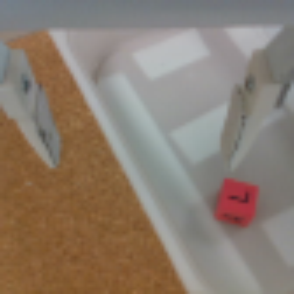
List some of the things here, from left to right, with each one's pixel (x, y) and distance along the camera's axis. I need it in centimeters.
white plastic tray: [159, 99], 46.2 cm
red cube: [236, 201], 36.7 cm

